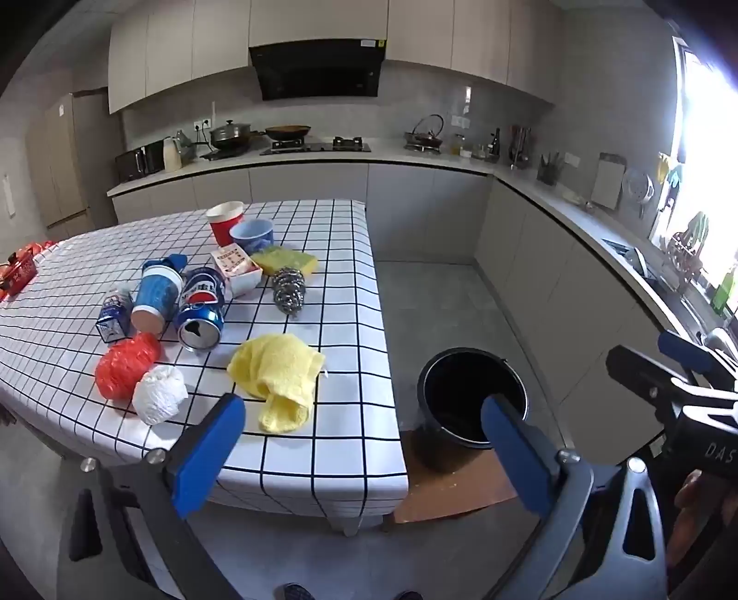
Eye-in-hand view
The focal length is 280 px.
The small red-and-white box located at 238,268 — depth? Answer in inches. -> Looks like 15.5 in.
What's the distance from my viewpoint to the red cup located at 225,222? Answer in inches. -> Maybe 17.8 in.
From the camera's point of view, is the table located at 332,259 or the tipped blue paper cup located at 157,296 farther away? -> That's the table.
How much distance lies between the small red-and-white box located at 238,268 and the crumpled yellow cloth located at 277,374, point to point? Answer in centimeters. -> It comes to 23.3 cm.
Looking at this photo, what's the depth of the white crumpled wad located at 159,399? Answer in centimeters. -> Looks like 21.3 cm.
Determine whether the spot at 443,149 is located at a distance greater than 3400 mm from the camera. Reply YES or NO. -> NO
